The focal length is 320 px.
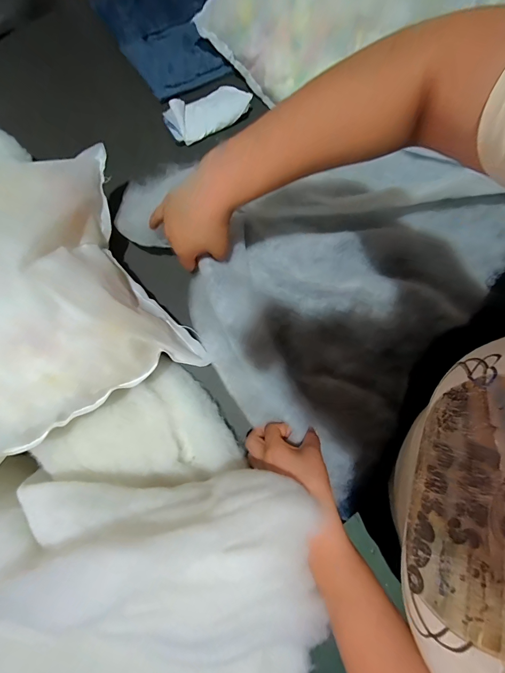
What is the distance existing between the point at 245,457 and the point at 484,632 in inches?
11.74

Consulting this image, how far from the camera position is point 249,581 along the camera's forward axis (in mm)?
301

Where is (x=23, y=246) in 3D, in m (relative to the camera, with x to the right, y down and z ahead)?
(-0.245, -0.096, 0.340)

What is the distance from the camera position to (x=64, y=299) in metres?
0.332

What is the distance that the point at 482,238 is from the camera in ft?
1.755

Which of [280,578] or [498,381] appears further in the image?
[280,578]

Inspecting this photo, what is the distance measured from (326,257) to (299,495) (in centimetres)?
34.6

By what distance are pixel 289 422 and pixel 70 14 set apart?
3.309ft

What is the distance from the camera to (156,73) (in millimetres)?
685

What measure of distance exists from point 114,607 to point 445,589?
11.23 inches

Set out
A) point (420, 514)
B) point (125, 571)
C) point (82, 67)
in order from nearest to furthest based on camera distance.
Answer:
point (420, 514) < point (125, 571) < point (82, 67)

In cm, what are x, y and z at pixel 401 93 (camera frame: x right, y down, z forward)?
(11.5, -18.8, 24.7)

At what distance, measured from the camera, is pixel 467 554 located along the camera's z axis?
208 millimetres

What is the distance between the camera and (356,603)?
0.985ft

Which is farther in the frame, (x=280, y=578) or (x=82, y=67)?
(x=82, y=67)

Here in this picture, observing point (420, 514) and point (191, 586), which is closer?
point (420, 514)

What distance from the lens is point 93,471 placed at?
419 millimetres

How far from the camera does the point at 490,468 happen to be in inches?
8.52

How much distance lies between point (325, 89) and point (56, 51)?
0.840 m

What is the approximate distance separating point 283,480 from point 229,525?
7.0 cm

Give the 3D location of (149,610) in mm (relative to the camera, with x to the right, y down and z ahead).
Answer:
(-96, 256, 297)

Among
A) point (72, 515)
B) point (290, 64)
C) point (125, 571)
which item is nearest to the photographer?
point (125, 571)

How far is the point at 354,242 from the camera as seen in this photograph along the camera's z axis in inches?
20.18
